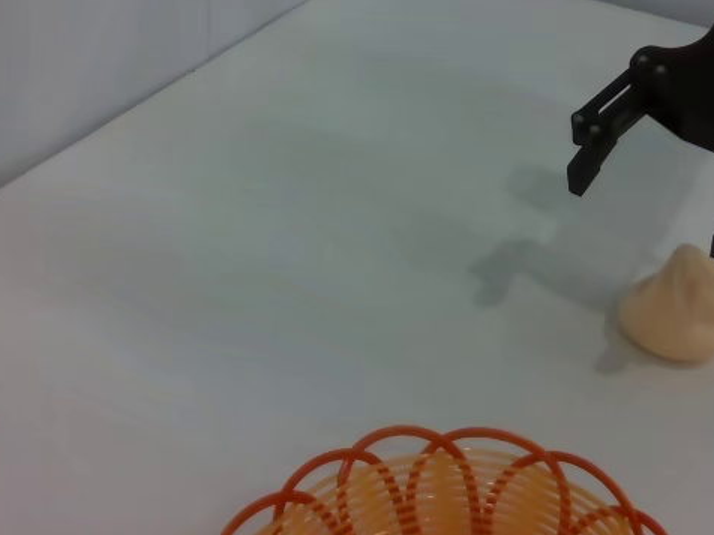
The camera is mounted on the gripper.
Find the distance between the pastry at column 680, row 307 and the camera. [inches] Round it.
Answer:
18 in
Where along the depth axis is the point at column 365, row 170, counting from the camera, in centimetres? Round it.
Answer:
58 cm
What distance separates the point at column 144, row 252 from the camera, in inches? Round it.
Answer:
19 in
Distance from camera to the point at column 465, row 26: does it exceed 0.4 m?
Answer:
Yes
